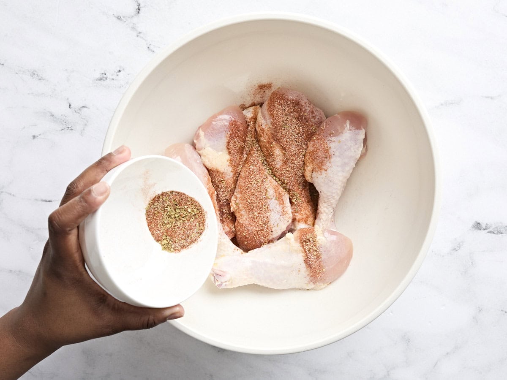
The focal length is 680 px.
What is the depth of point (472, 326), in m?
0.65
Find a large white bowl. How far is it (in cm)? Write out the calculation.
Pixel: (369, 191)
Edge pixels: (230, 18), (369, 320)
Size in pixels = sqrt((369 - 230)^2 + (320 - 18)^2) = 332 px
Real size: about 28.4 cm
Distance = focal length * real size / size in pixels = 680 * 28.4 / 332 = 58.2 cm
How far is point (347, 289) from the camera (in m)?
0.59
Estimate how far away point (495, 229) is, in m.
0.64
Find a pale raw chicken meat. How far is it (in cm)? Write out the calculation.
Pixel: (287, 261)
Edge pixels: (211, 275), (351, 251)
Size in pixels = sqrt((351 - 211)^2 + (275 - 251)^2) = 142 px
Real size: about 12.5 cm
Distance = focal length * real size / size in pixels = 680 * 12.5 / 142 = 59.9 cm
